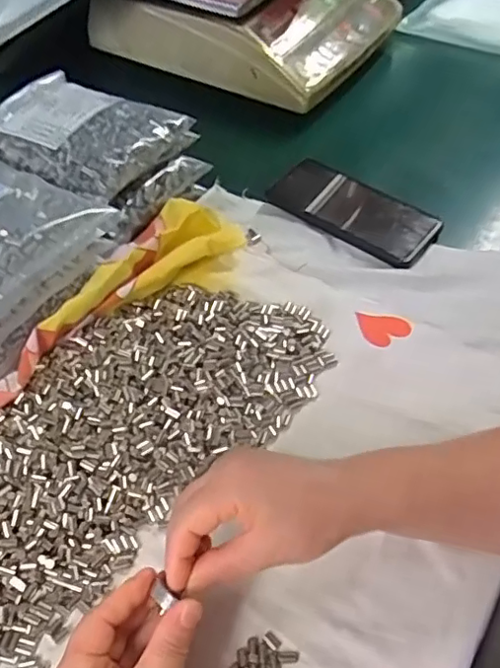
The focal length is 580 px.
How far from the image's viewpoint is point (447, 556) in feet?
1.219

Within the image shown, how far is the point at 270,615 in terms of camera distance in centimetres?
34.8

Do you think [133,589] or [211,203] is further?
[211,203]

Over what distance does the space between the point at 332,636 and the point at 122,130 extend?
0.448 m

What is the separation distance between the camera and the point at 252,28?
0.703m

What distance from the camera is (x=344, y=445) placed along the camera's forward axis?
43.1 cm

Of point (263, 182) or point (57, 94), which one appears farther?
point (263, 182)

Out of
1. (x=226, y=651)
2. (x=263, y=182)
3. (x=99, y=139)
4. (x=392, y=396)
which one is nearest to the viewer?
(x=226, y=651)

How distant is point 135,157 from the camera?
0.526 meters

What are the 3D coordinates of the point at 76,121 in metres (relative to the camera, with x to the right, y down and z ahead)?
(-0.153, -0.182, 0.526)

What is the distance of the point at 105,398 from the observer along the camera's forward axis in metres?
0.430

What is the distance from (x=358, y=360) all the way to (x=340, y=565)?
176 mm

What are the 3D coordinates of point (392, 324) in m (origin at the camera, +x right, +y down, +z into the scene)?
(0.120, -0.005, 0.512)

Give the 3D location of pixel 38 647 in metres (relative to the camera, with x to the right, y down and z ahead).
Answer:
(-0.131, 0.195, 0.329)

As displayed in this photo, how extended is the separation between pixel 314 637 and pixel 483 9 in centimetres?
85.1

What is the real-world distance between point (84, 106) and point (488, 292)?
0.397 meters

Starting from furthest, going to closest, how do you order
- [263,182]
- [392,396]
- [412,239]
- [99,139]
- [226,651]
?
[263,182] > [412,239] > [99,139] > [392,396] > [226,651]

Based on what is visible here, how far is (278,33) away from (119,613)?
64.8cm

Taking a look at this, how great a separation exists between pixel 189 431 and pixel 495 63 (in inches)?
26.48

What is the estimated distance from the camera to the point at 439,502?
1.079ft

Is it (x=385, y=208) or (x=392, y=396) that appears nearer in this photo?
(x=392, y=396)

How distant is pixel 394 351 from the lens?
493 millimetres

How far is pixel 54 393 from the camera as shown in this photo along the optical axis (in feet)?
1.443
